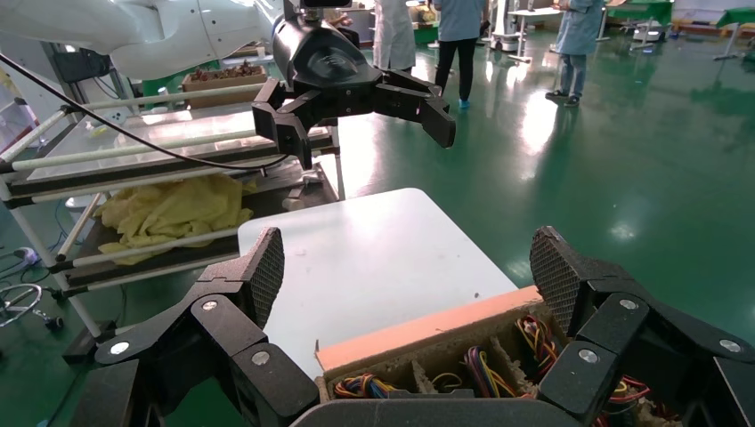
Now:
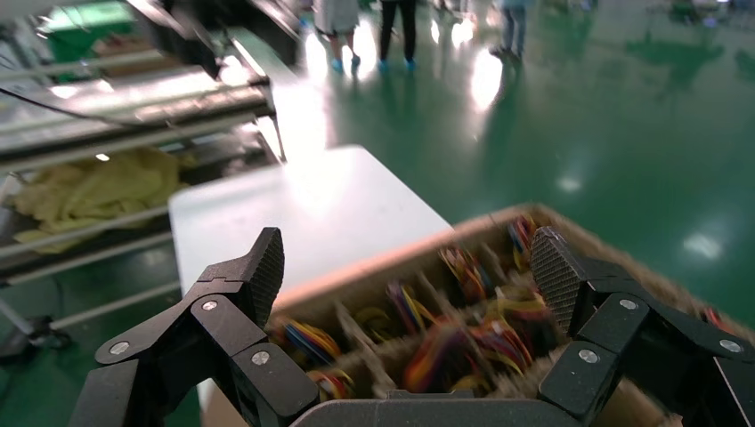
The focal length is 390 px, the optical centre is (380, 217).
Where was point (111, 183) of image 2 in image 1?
[184, 205]
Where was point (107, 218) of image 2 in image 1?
[177, 237]
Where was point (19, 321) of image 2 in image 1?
[89, 324]
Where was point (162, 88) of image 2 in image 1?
[238, 120]
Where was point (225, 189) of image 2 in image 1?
[288, 221]
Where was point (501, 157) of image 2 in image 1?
[554, 202]
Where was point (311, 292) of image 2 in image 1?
[390, 347]
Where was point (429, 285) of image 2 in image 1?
[504, 354]
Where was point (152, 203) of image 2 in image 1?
[216, 225]
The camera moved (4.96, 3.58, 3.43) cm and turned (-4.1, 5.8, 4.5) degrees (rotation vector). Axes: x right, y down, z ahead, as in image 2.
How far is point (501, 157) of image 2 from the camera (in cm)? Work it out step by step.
Same point in image 1: (554, 202)
Lens distortion: small
With the camera's turn undone = (554, 202) rotated by (4.1, -5.8, -4.5) degrees = (507, 163)
Parallax in x = 507 - 501 = 6 px, too small to triangulate
Estimated depth: about 247.1 cm
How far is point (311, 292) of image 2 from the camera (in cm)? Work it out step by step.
Same point in image 1: (390, 347)
Lens distortion: small
With the camera's turn undone = (390, 347) rotated by (4.1, -5.8, -4.5) degrees = (360, 317)
Parallax in x = 360 - 311 = 49 px
Pixels from centre = 360 - 380 = -20 px
Depth = (focal length * move right - pixels from centre * move ahead) / parallax = (390 * 4.96 - (-20) * 3.43) / 49 = (1934.4 - (-68.6)) / 49 = 2003 / 49 = 40.9 cm
